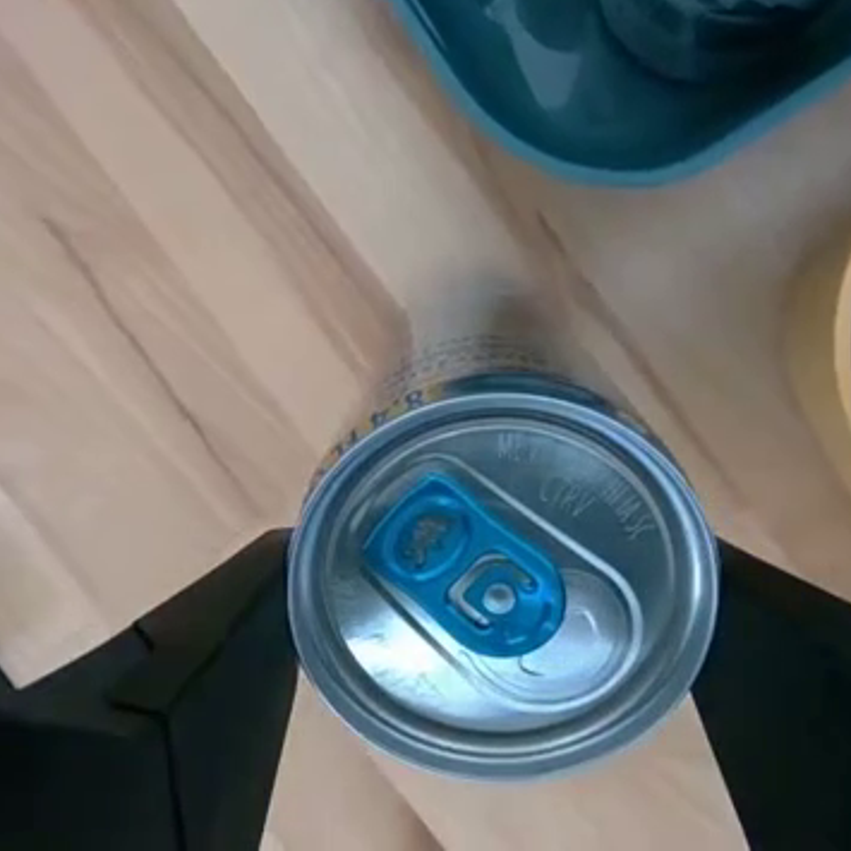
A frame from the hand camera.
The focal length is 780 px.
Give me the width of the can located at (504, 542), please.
I'd estimate 5.0 cm.

